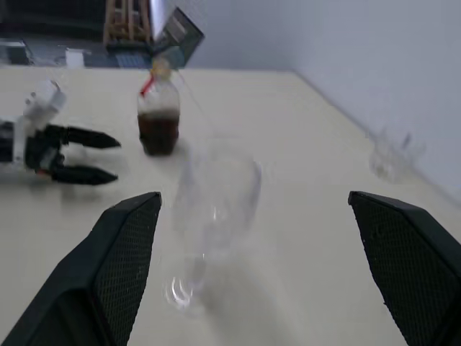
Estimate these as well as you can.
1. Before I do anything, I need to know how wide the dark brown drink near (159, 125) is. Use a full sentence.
Side to side, the width of the dark brown drink near (159, 125) is about 6.1 cm.
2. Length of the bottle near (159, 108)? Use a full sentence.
A ruler laid along the bottle near (159, 108) would read about 15.0 cm.
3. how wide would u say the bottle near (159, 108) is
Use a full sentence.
Edge to edge, the bottle near (159, 108) spans 6.4 cm.
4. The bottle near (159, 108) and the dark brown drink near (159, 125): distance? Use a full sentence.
The distance of the bottle near (159, 108) from the dark brown drink near (159, 125) is about 2.8 cm.
